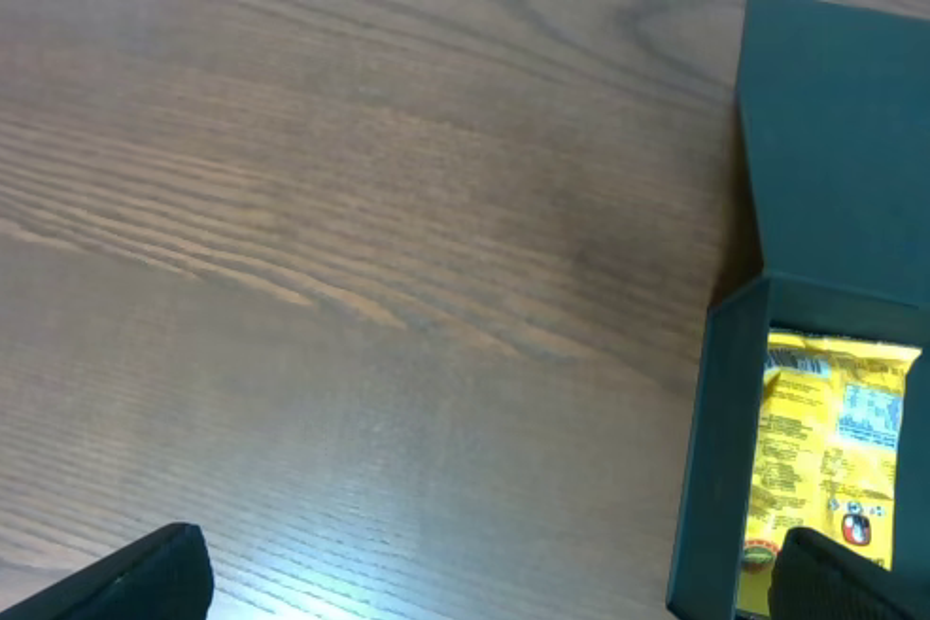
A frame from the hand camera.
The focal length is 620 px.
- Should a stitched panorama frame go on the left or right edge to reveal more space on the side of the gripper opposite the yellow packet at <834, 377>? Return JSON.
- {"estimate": "left"}
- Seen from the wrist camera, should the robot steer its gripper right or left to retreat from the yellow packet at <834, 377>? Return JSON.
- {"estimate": "left"}
